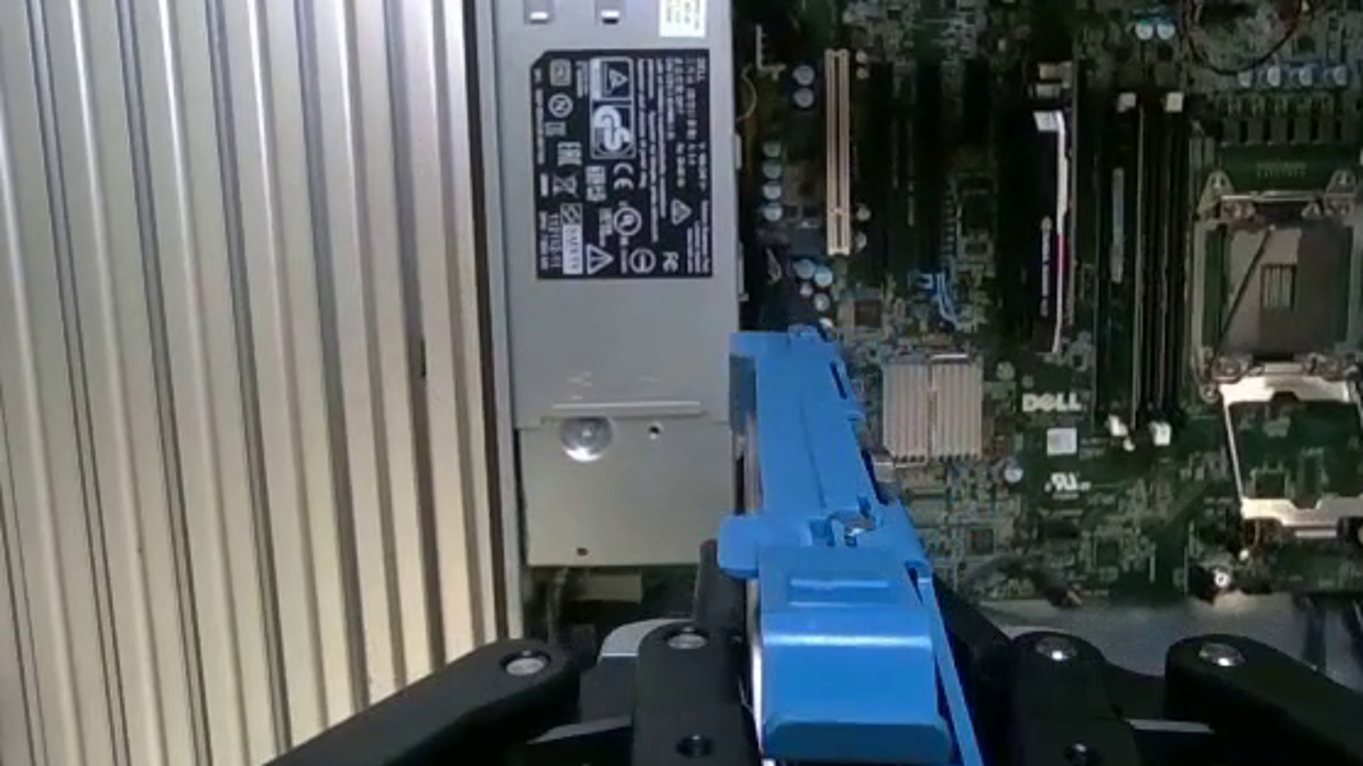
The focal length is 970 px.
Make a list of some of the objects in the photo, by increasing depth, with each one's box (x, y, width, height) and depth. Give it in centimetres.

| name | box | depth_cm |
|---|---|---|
| black memory slot | [1143, 108, 49, 310] | 42.1 |
| black memory slot | [1135, 108, 35, 313] | 42.3 |
| black memory slot | [913, 61, 34, 211] | 42.4 |
| silver heatsink | [881, 357, 103, 106] | 43.3 |

